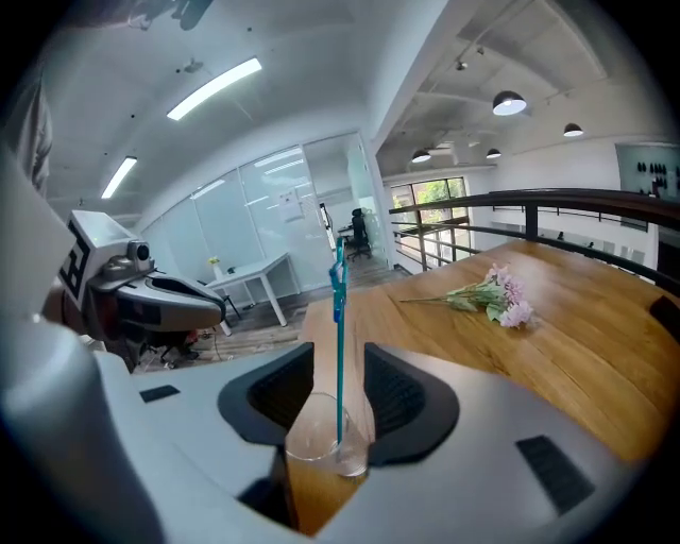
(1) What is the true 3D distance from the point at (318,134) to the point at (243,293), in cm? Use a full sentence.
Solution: A string stretched from the point at (318,134) to the point at (243,293) would measure 177.5 cm.
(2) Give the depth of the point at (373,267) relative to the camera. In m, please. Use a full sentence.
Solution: The distance between the lens and the point at (373,267) is 1.797 m.
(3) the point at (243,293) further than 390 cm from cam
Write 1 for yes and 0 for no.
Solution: 0
